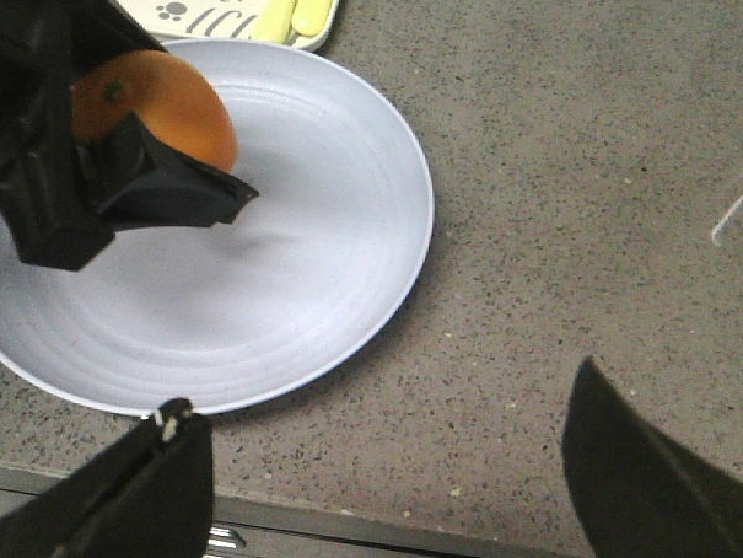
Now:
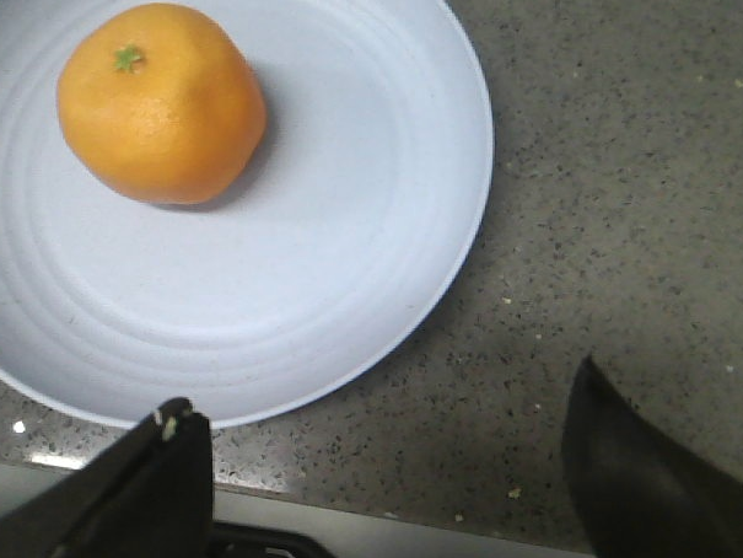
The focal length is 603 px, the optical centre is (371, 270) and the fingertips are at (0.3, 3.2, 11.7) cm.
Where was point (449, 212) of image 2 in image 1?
[399, 260]
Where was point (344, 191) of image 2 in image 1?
[314, 246]
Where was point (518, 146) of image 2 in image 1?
[456, 221]
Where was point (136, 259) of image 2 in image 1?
[134, 294]
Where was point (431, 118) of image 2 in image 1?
[386, 195]
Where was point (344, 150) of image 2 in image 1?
[316, 217]
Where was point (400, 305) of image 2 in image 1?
[359, 329]
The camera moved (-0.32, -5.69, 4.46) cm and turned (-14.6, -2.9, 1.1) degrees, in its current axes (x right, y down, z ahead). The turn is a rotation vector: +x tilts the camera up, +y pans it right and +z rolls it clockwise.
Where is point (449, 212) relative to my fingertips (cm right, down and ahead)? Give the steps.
Same point in image 1: (399, 260)
Lens distortion: small
Without the rotation = (399, 260) rotated by (14.6, 2.9, -1.1) degrees = (430, 101)
Shift in y = 101 − 212 = -111 px
Pixels from centre = 101 − 270 = -169 px
Depth = (focal length × move down − pixels from centre × move ahead) ÷ shift = (603 × (-5.69) − (-169) × 4.46) ÷ (-111) = (-3431.07 − (-753.74)) ÷ (-111) = -2677.33 ÷ (-111) = 24.1 cm
Right of the camera = (x − centre x) × depth ÷ focal length = (449 − 371) × 24.1 ÷ 603 = 3.1 cm
Down from the camera = (y − centre y) × depth ÷ focal length = (212 − 270) × 24.1 ÷ 603 = -2.3 cm
From the fingertips = (right, down, depth) − fingertips = (3.1, -2.3, 24.1) − (0.3, 3.2, 11.7) = (2.8, -5.5, 12.4) cm
If I closed now, would that point be between the fingertips? no
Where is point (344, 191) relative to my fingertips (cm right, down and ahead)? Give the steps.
Same point in image 1: (314, 246)
Lens distortion: small
Without the rotation = (314, 246) rotated by (14.6, 2.9, -1.1) degrees = (341, 88)
Shift in y = 88 − 191 = -103 px
Pixels from centre = 88 − 270 = -182 px
Depth = (focal length × move down − pixels from centre × move ahead) ÷ shift = (603 × (-5.69) − (-182) × 4.46) ÷ (-103) = (-3431.07 − (-811.72)) ÷ (-103) = -2619.35 ÷ (-103) = 25.4 cm
Right of the camera = (x − centre x) × depth ÷ focal length = (344 − 371) × 25.4 ÷ 603 = -1.1 cm
Down from the camera = (y − centre y) × depth ÷ focal length = (191 − 270) × 25.4 ÷ 603 = -3.3 cm
From the fingertips = (right, down, depth) − fingertips = (-1.1, -3.3, 25.4) − (0.3, 3.2, 11.7) = (-1.4, -6.5, 13.7) cm
If I closed now, would that point be between the fingertips? no
